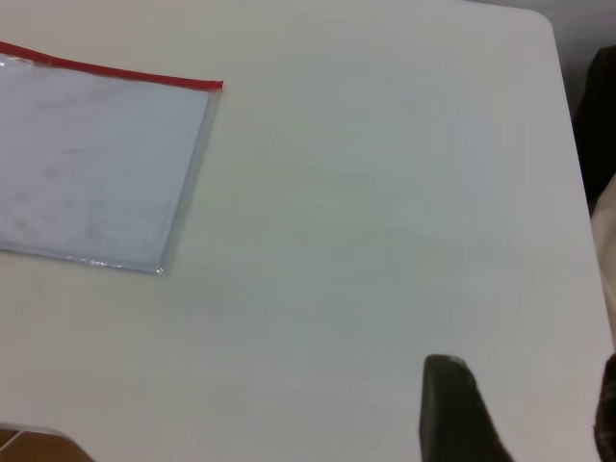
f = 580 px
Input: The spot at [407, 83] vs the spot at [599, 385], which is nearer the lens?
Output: the spot at [599, 385]
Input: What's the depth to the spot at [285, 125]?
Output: 602 millimeters
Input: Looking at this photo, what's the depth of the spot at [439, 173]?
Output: 587 millimeters
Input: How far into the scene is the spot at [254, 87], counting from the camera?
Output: 625 millimeters
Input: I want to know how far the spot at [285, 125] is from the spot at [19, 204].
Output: 261 millimeters
